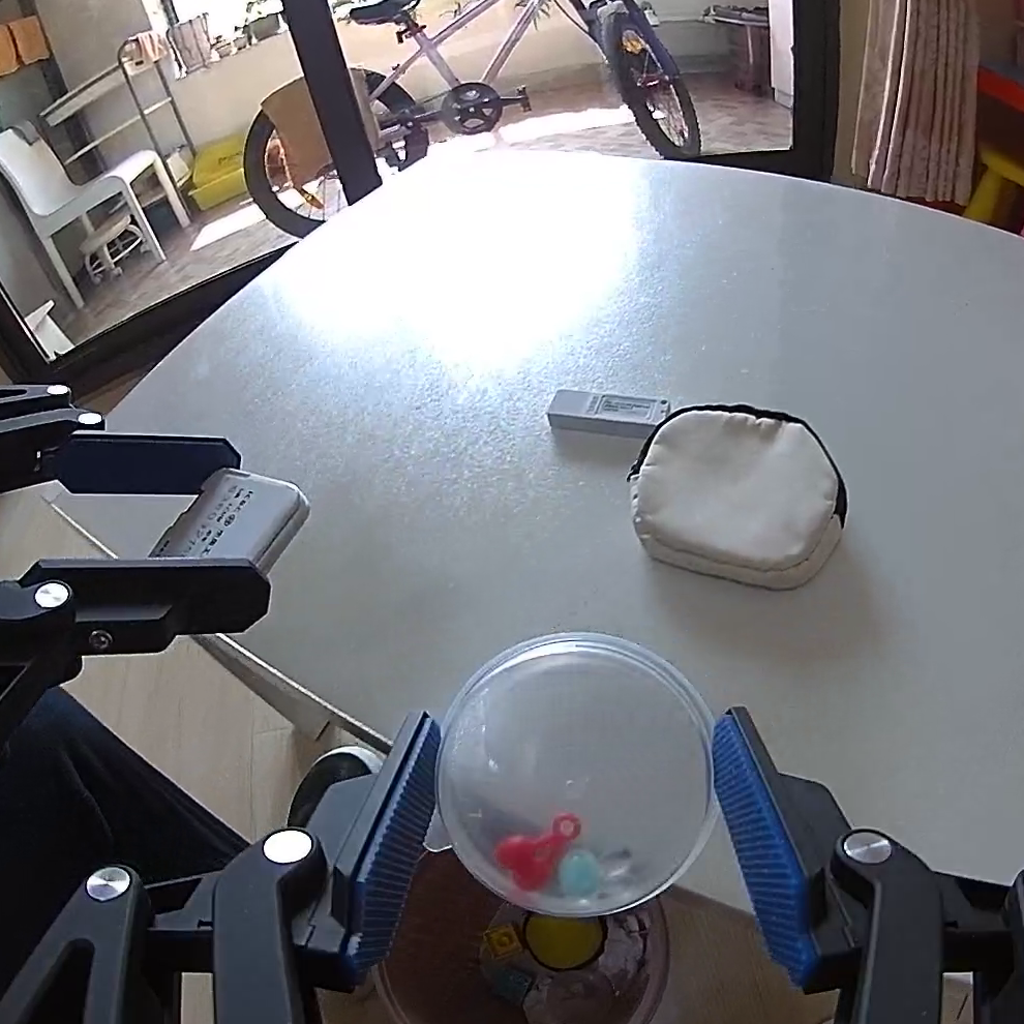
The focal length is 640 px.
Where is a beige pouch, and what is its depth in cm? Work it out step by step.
Position in the image: (736, 493)
Edges: (632, 470), (846, 515)
Size in pixels = √((846 − 632)² + (515 − 470)²) = 219 px
Physical size ≈ 8.7 cm
Distance from the camera = focal length × physical size ÷ size in pixels = 640 × 8.7 ÷ 219 = 25.4 cm
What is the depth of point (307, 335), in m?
0.40
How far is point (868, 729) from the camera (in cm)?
19.9
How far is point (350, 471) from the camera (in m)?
0.31
